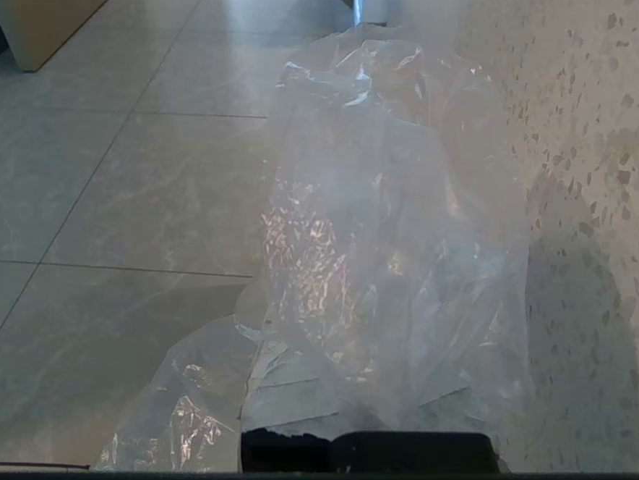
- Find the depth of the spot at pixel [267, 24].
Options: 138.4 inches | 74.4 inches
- 74.4 inches
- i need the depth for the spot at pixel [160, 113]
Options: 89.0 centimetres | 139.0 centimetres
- 139.0 centimetres
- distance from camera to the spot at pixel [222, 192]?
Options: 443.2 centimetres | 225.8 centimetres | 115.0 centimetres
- 115.0 centimetres
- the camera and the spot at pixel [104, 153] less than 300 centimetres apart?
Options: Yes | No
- Yes
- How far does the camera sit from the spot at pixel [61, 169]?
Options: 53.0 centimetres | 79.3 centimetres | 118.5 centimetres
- 118.5 centimetres
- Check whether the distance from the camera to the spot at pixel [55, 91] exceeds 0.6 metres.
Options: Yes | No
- Yes
